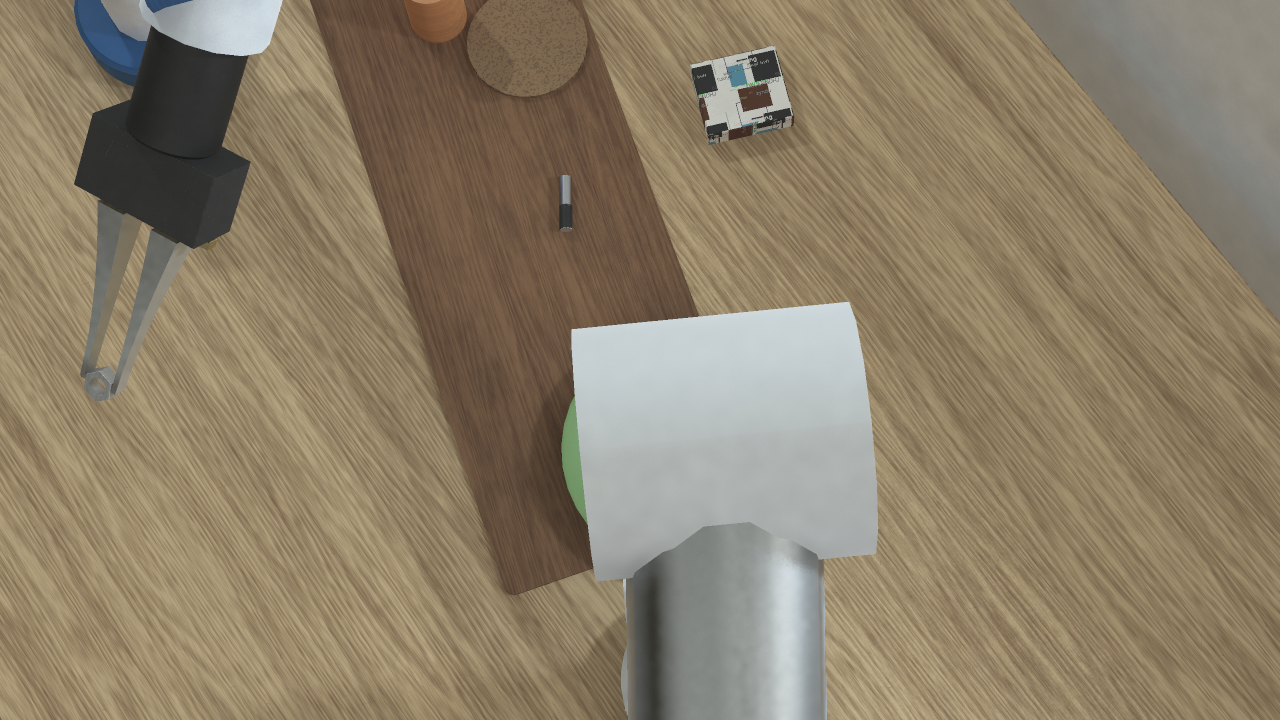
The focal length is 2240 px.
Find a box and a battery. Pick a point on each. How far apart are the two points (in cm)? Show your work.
Box: pixel (742, 95), depth ≈ 175.0 cm
Battery: pixel (565, 203), depth ≈ 173.6 cm
Offset across the image ≈ 16.2 cm
Depth offset = 175.0 - 173.6 = 1.4 cm
Distance = √(offset across the image² + depth offset²) = √(16.2² + 1.4²) = 16.3 cm
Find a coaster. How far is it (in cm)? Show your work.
Location: (527, 46)
Edges: (468, 49), (586, 49)
Size in the image = 586 - 468 = 118 px
Actual size ≈ 9.4 cm
Distance from the camera = focal length × actual size / size in the image = 2240 × 9.4 / 118 = 178.4 cm
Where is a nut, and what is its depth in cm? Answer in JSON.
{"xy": [94, 386], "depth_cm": 142.0}
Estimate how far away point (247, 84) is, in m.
1.789
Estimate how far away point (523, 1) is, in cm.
179.6
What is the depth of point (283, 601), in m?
1.664
